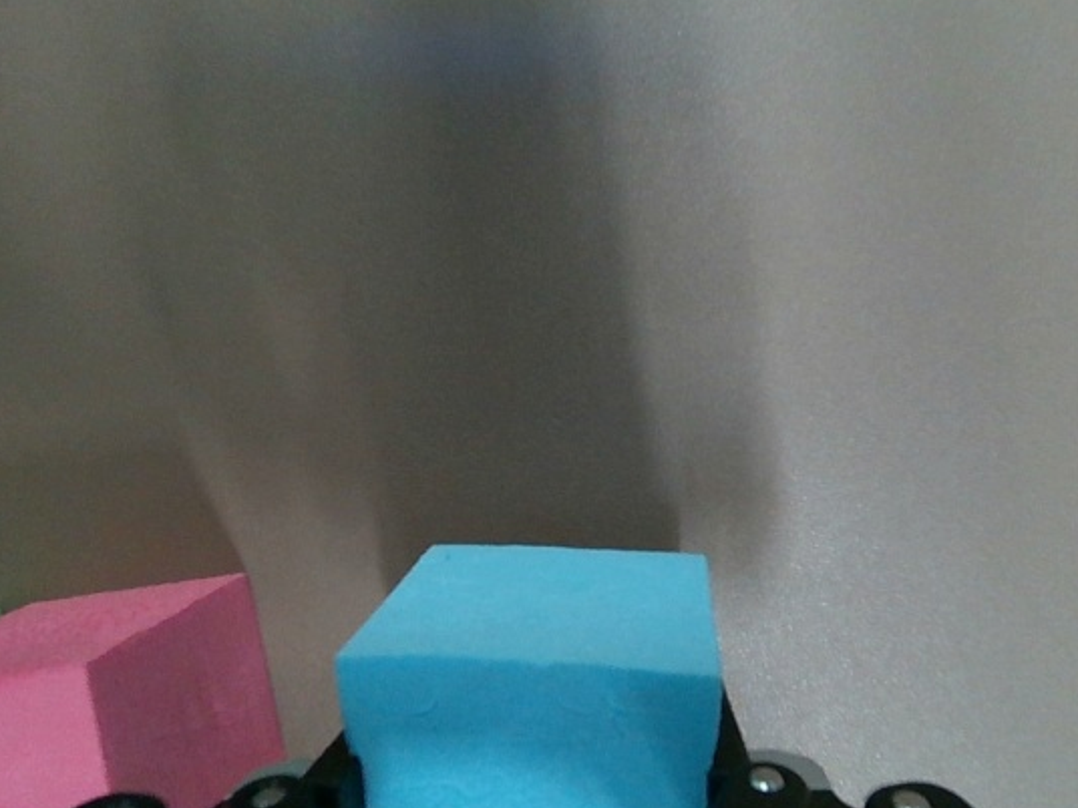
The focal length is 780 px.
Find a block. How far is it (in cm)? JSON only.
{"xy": [531, 690], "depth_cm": 11.5}
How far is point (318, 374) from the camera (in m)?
0.195
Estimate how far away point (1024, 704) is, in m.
0.191
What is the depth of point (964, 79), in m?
0.182
